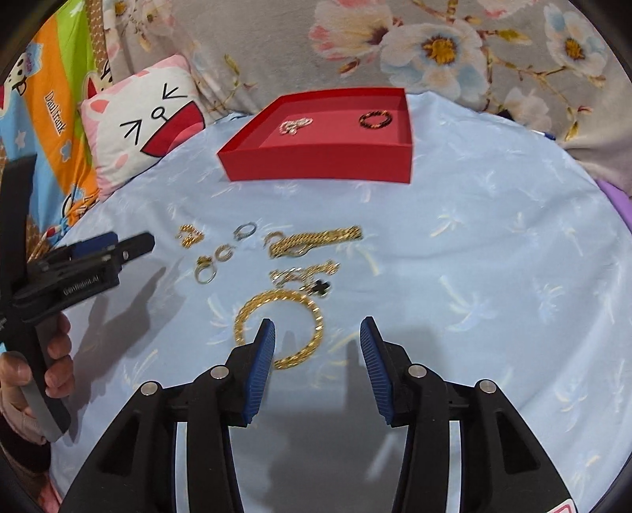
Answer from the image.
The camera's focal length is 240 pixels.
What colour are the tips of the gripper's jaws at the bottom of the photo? Dark blue.
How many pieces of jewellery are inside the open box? There are two pieces of jewellery inside the open box.
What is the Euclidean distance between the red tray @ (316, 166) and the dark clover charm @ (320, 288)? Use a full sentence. Taking depth into account, the red tray @ (316, 166) and the dark clover charm @ (320, 288) are 156mm apart.
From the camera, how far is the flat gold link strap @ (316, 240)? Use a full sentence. The distance from the camera to the flat gold link strap @ (316, 240) is 205mm.
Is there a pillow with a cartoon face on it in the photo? Yes, there is a pillow with a cartoon face on it.
